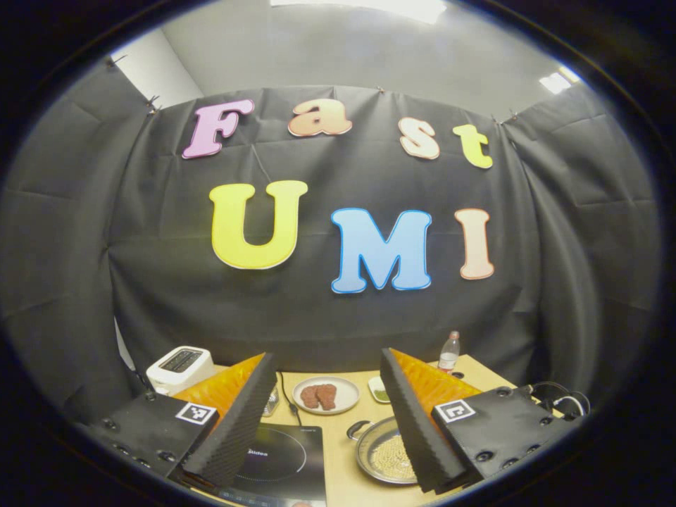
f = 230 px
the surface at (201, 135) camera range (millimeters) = 700
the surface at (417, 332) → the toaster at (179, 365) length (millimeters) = 814
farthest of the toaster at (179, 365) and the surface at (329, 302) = surface at (329, 302)
